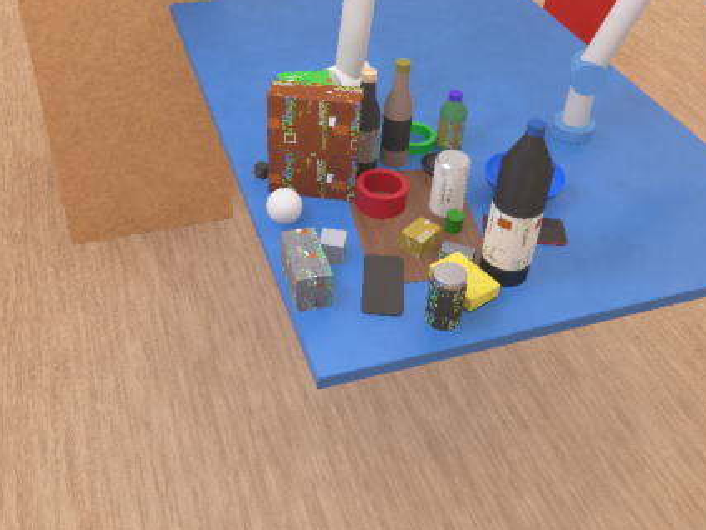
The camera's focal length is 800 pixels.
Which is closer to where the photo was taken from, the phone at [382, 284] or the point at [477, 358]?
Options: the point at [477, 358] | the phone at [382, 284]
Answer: the phone at [382, 284]
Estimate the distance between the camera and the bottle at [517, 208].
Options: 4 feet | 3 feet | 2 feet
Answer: 4 feet
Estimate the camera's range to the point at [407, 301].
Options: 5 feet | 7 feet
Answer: 5 feet
